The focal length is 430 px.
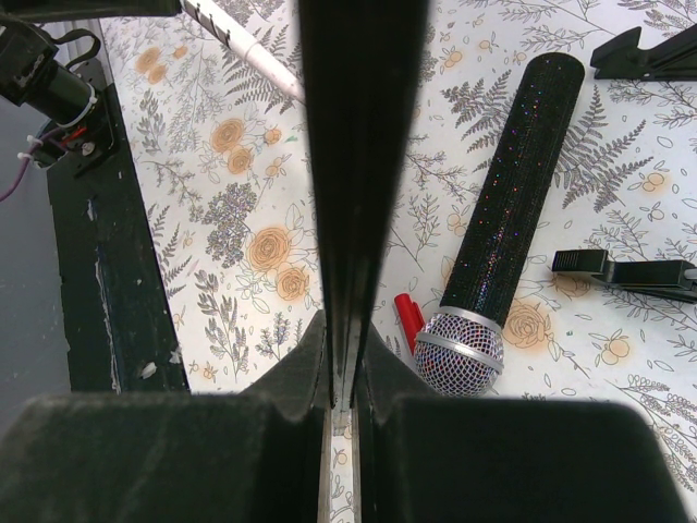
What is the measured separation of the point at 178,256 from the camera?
15.64 inches

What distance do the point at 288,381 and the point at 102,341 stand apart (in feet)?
1.262

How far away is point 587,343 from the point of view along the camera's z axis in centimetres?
24.5

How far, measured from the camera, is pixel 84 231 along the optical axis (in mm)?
467

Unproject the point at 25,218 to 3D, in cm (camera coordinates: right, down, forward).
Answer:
(-40.1, -6.0, 52.5)

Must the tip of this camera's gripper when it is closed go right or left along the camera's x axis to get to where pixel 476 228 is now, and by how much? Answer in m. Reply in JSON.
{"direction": "right", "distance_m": 0.078}

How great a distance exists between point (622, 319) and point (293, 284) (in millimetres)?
222

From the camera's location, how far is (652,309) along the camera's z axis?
0.238m

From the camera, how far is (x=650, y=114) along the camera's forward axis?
0.902ft

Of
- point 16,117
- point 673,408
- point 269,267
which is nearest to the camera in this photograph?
point 673,408

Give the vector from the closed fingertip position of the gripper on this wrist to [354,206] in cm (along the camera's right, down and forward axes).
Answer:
(0.2, -2.6, -9.9)

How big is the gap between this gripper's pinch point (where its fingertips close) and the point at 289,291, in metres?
0.193

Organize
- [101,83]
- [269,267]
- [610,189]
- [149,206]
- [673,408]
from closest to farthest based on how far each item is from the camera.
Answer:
[673,408] < [610,189] < [269,267] < [149,206] < [101,83]

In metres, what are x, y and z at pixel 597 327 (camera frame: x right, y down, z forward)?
(0.144, 0.035, 0.246)

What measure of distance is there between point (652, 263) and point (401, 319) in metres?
0.145

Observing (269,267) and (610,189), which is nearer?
(610,189)

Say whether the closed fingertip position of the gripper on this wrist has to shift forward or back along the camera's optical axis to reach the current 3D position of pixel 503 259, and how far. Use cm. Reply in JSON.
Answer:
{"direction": "forward", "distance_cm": 9.4}

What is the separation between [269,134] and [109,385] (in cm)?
27.3

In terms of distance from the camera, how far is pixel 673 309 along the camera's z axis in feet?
0.769

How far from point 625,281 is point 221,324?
285 mm

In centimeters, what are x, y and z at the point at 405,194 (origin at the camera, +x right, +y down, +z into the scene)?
(4.3, -5.5, 32.6)

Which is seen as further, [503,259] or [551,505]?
[503,259]

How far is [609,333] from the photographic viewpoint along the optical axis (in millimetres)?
242

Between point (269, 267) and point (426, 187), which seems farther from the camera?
point (269, 267)

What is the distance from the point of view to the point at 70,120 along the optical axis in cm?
51.7

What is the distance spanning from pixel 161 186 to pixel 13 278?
22.3cm

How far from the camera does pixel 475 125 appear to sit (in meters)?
0.323
